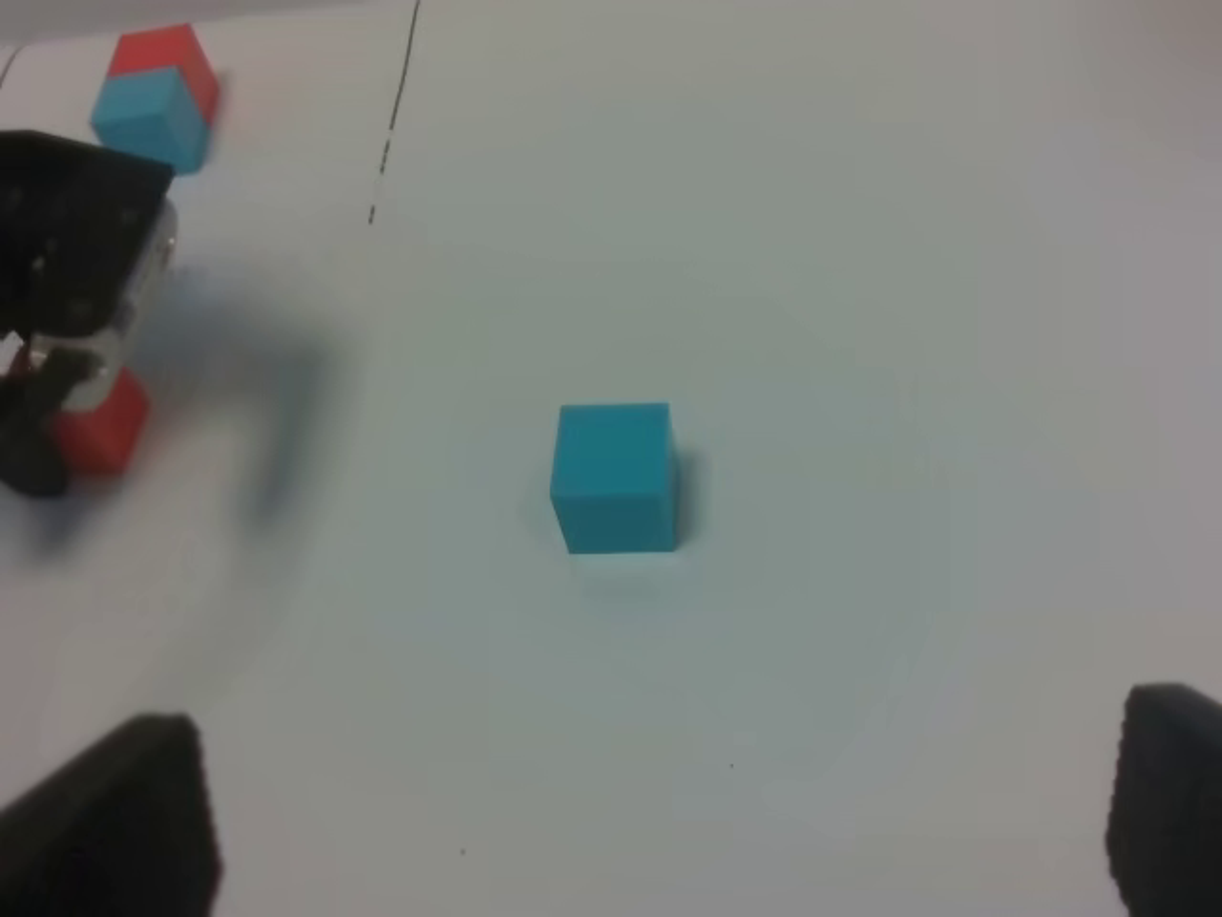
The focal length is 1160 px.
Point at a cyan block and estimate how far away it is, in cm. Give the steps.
Pixel: (613, 467)
Opposite edges: (613, 405), (613, 551)
Size in the image = 551 - 405 = 146 px
Physical size: about 5.4 cm
Depth = focal length * physical size / size in the image = 1160 * 5.4 / 146 = 42.9 cm
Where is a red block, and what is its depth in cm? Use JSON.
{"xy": [172, 46], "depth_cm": 62.5}
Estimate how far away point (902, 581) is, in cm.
41.8
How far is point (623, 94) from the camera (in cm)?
62.3
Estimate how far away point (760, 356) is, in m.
0.493
